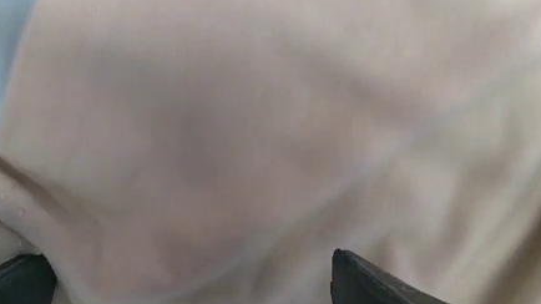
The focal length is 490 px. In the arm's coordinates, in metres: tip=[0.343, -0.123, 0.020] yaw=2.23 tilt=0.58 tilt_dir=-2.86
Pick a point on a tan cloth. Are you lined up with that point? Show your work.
Tan cloth: pixel (258, 85)
Where the gripper would land: (183, 243)
Offset right in the picture ≈ 0.024 m
Offset up in the picture ≈ 0.050 m
Picture right, in the arm's axes = (cos(yaw), sin(yaw)) = (cos(2.23), sin(2.23)) = (-0.612, 0.790)
Picture up, in the arm's axes = (-sin(yaw), cos(yaw)) = (-0.790, -0.612)
Move = offset right × picture right + offset up × picture up = 0.024 × (-0.612, 0.790) + 0.050 × (-0.790, -0.612) = (-0.054, -0.012) m
Goal = tip + move = (0.343, -0.123) + (-0.054, -0.012) = (0.289, -0.135) m
Distance to move = √((-0.054)² + (-0.012)²) = 0.055 m
Lined up (within 0.02 m)? 0.055 ≥ 0.02, so no
